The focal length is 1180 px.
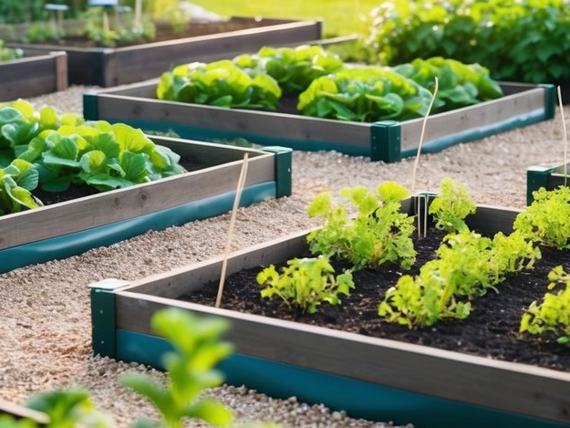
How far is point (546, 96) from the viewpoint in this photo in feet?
26.6

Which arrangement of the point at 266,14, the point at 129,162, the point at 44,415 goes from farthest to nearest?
the point at 266,14
the point at 129,162
the point at 44,415

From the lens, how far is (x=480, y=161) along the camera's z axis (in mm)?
6891

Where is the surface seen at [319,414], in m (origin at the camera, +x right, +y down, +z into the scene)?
(0.10, 0.60, 3.53)

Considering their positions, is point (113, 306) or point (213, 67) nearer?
point (113, 306)

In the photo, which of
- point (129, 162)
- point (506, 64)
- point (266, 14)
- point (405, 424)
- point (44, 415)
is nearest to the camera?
point (44, 415)

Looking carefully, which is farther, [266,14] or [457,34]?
[266,14]

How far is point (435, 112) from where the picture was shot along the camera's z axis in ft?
24.2

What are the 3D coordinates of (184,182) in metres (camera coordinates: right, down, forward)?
(-0.47, -0.14, 5.48)

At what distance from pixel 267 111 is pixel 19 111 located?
6.70 ft

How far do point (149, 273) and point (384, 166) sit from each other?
2.22 meters

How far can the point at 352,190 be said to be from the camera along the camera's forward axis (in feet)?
14.0

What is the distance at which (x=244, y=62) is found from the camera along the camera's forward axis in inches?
313

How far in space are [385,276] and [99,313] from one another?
3.49 ft

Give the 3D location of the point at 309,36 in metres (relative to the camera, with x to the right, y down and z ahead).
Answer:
(0.23, -1.69, 11.16)

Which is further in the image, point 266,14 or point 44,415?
point 266,14

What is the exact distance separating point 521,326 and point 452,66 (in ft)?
14.0

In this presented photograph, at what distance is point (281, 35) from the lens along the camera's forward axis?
35.3 ft

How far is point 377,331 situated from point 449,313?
0.78 feet

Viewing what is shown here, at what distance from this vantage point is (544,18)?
8559 millimetres

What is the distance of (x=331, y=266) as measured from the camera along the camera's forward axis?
418cm

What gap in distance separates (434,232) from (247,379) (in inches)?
56.8

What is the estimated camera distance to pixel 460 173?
6610 mm
